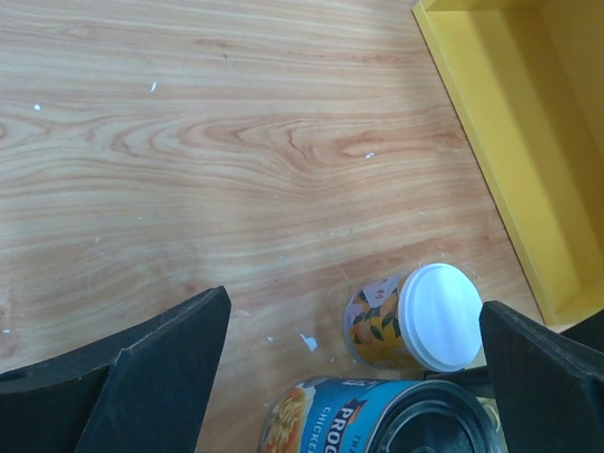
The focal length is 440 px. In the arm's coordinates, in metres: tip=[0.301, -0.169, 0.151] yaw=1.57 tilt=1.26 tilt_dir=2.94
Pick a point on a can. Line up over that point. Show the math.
Can: at (364, 445)
Spot straight below the gripper: (230, 342)
Offset right in the picture: about 0.042 m
Offset up in the picture: about -0.051 m
Picture right, in the arm's axes = (cos(yaw), sin(yaw)) = (cos(1.57), sin(1.57)) = (0.001, 1.000)
Picture up, in the arm's axes = (-sin(yaw), cos(yaw)) = (-1.000, 0.001)
Move = offset right * picture right + offset up * picture up = 0.042 * (0.001, 1.000) + (-0.051) * (-1.000, 0.001) = (0.051, 0.042) m
Target = tip + move = (0.301, -0.169) + (0.051, 0.042) = (0.352, -0.127) m
Length of the move = sqrt(0.051^2 + 0.042^2) = 0.066 m
Lined up to begin with (within 0.02 m)? 0.066 >= 0.02, so no
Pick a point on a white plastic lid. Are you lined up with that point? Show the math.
White plastic lid: at (441, 302)
Spot straight below the gripper: (230, 342)
Offset right in the picture: about 0.103 m
Offset up in the picture: about 0.026 m
Picture right, in the arm's axes = (cos(yaw), sin(yaw)) = (cos(1.57), sin(1.57)) = (0.001, 1.000)
Picture up, in the arm's axes = (-sin(yaw), cos(yaw)) = (-1.000, 0.001)
Move = offset right * picture right + offset up * picture up = 0.103 * (0.001, 1.000) + 0.026 * (-1.000, 0.001) = (-0.026, 0.103) m
Target = tip + move = (0.301, -0.169) + (-0.026, 0.103) = (0.275, -0.066) m
Length of the move = sqrt((-0.026)^2 + 0.103^2) = 0.106 m
Lined up (within 0.02 m)? 0.106 >= 0.02, so no
